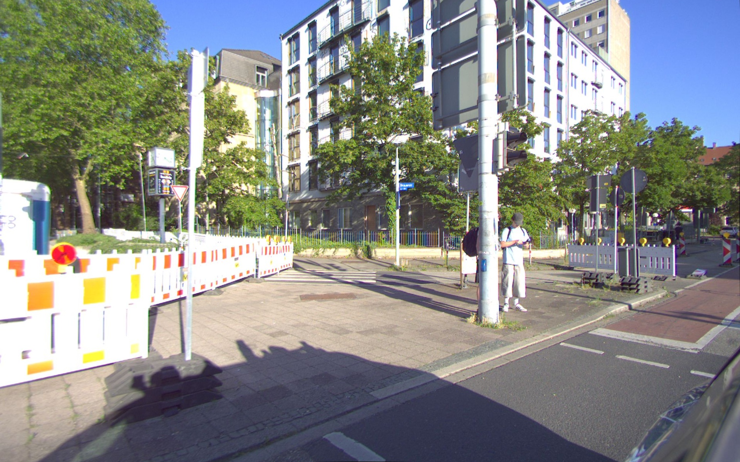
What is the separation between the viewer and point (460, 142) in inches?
281

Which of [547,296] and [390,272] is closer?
[547,296]

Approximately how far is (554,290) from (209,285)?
8256mm

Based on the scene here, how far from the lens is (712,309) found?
7388 millimetres

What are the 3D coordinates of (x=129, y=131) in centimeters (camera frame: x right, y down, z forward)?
(-2042, -791, 3320)

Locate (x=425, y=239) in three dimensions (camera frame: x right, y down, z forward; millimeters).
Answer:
(3630, 730, 22836)

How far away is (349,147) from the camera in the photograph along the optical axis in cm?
1960

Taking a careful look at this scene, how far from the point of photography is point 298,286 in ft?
33.0

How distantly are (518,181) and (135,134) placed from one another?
26343 millimetres

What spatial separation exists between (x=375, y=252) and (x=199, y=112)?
15859mm

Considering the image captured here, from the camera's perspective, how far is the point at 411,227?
23.8 metres

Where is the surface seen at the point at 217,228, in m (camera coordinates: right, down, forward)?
(-12.97, 0.11, 33.63)

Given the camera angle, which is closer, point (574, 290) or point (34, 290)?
point (34, 290)

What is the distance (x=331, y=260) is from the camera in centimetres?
1803

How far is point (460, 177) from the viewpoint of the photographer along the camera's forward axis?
1037 cm

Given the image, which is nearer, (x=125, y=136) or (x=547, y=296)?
(x=547, y=296)

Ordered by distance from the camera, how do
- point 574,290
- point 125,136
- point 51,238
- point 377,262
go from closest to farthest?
point 51,238 → point 574,290 → point 377,262 → point 125,136

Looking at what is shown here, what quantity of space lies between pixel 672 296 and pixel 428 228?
1425 centimetres

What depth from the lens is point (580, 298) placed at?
8030mm

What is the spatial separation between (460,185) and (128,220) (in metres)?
42.4

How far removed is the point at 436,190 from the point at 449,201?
184 cm

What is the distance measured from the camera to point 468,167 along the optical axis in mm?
6879

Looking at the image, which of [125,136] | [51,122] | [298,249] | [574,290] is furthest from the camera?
[51,122]
